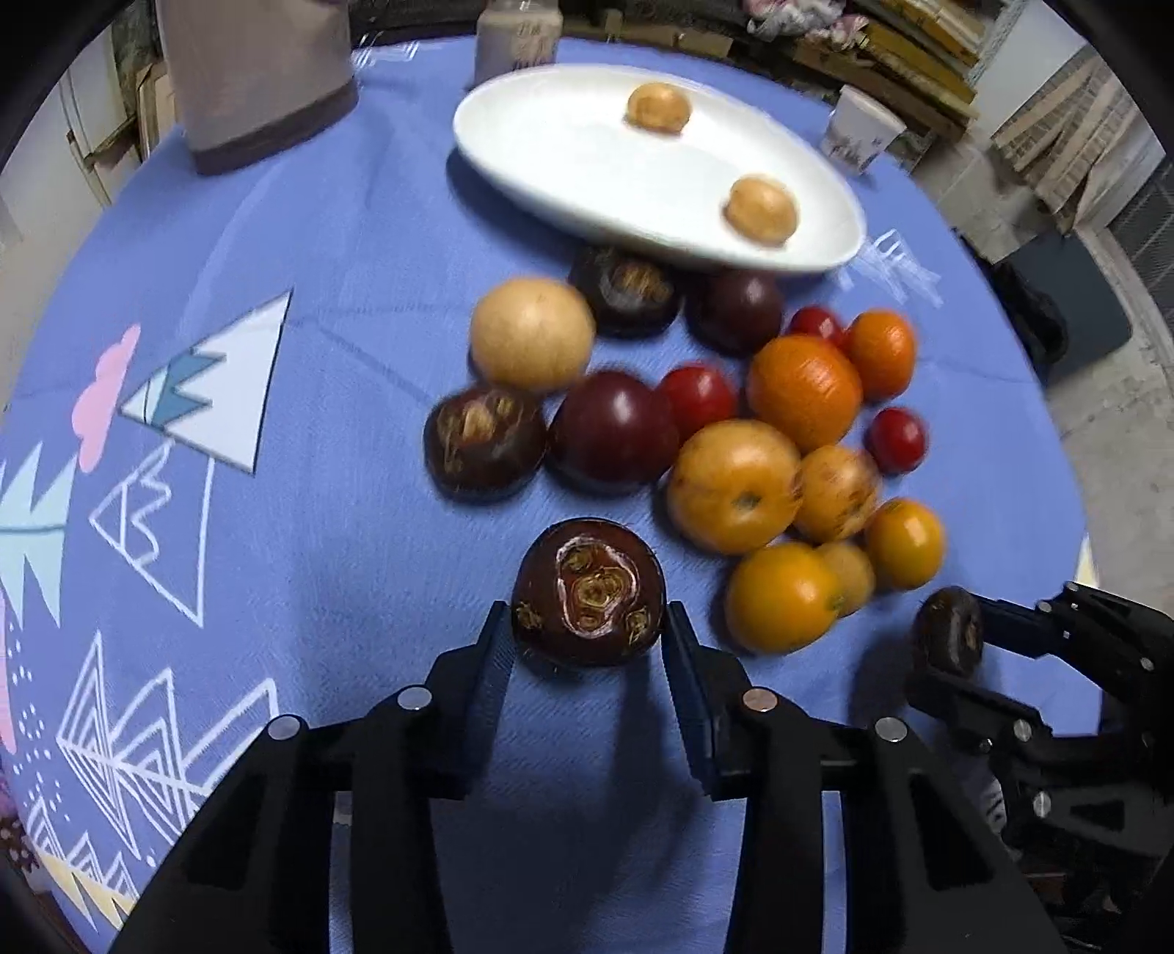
Q: If objects in the photo were listed from top to bottom, which of the dark brown round fruit at [633, 299] or the big yellow fruit at [784, 597] would come earlier?
A: The dark brown round fruit
Q: Taking min over x of the image's centre point and the big yellow fruit at [784, 597], which would be picked, the object or the centre?
A: The centre
Q: Would shifting the big yellow fruit at [784, 597] a little to the right in the picture bring it closer to the dark wrinkled fruit at [588, 591] there?
A: No
